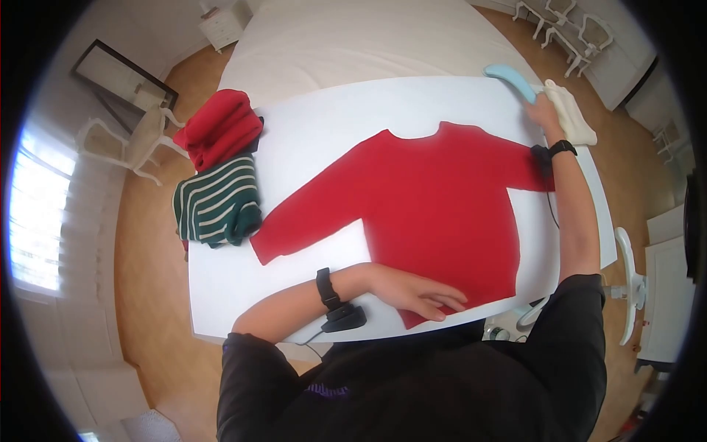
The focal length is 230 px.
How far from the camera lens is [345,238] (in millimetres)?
419

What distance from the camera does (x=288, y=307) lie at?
0.354 m

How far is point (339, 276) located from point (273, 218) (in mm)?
201

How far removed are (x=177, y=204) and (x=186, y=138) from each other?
163mm

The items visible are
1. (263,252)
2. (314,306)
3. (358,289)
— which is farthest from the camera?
(263,252)

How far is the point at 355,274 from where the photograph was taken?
1.092 feet

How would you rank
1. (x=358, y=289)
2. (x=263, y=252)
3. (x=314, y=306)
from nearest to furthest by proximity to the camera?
(x=358, y=289), (x=314, y=306), (x=263, y=252)

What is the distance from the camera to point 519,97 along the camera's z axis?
0.436m

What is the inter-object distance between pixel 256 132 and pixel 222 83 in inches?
39.45

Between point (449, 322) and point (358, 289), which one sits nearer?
point (358, 289)

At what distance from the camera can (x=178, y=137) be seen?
15.48 inches

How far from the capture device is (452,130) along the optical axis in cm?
43.5

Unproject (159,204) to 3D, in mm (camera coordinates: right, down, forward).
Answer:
(-1551, -173, 1280)

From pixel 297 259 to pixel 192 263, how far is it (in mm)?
301

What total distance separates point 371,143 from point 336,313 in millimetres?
337

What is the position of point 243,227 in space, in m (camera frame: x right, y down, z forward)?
(-0.218, 0.002, 0.403)

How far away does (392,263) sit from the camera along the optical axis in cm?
40.0

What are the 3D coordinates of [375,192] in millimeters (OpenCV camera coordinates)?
(38, -64, 426)

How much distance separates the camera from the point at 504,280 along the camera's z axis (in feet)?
1.155

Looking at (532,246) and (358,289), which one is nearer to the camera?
(358,289)

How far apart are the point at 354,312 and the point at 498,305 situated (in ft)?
1.022

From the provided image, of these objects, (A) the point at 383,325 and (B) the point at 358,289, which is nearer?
(B) the point at 358,289

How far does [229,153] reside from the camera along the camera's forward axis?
441 millimetres
